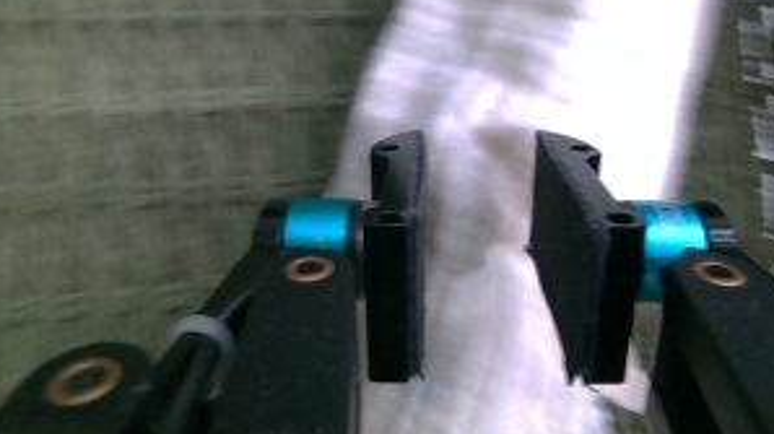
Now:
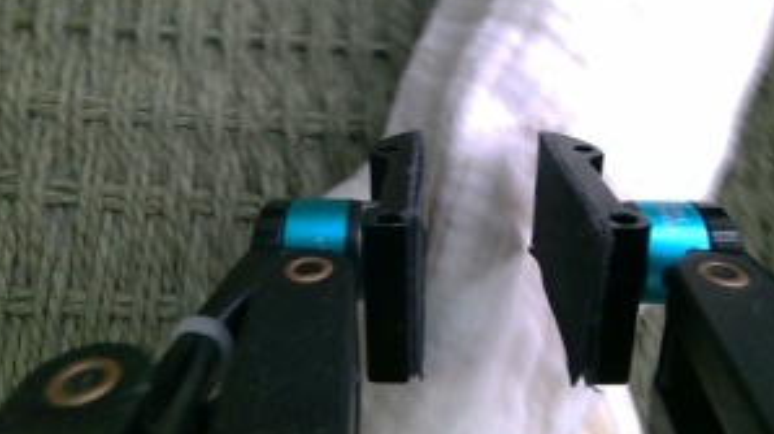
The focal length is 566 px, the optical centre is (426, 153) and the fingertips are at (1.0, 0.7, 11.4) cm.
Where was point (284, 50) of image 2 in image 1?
[166, 28]
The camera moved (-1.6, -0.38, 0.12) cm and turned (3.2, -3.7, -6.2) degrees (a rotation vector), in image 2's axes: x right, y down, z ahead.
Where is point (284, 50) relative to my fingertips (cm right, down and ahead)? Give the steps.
Same point in image 1: (166, 28)
Lens distortion: small
With the camera's turn undone = (166, 28) rotated by (-3.2, 3.7, 6.2) degrees = (224, 39)
Parallax in x = 224 - 284 = -60 px
Pixels from centre = 224 - 426 = -202 px
Depth = (focal length * move right - pixels from centre * move ahead) / parallax = (566 * (-1.6) - (-202) * 0.12) / (-60) = (-905.6 - (-24.24)) / (-60) = -881.36 / (-60) = 14.7 cm
Right of the camera = (x - centre x) * depth / focal length = (284 - 426) * 14.7 / 566 = -3.7 cm
Down from the camera = (y - centre y) * depth / focal length = (50 - 153) * 14.7 / 566 = -2.7 cm
From the fingertips = (right, down, depth) - fingertips = (-3.7, -2.7, 14.7) - (1.0, 0.7, 11.4) = (-4.7, -3.4, 3.3) cm
Between the fingers? no
